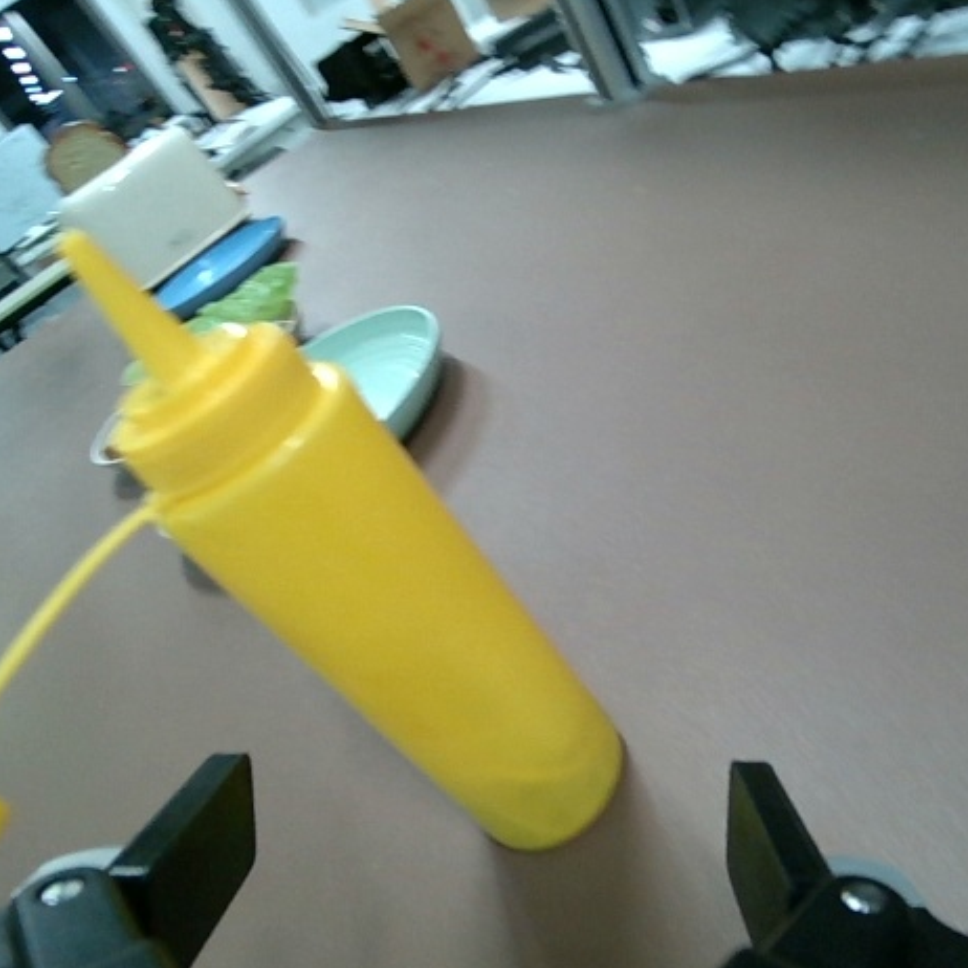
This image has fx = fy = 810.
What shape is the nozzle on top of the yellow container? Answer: A long, tapered cone
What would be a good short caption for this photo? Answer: Gripper approaching a yellow squeeze bottle
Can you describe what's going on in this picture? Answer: A yellow squeeze bottle stands on a brownish-grey tabletop between the two dark fingers of a gripper. Behind it are a pale green dish, something leafy and green, a blue dish and a white toaster-like object with what looks like a slice of bread. The view is tilted, with a cluttered room beyond the table.
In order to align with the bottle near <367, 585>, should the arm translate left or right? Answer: Left.
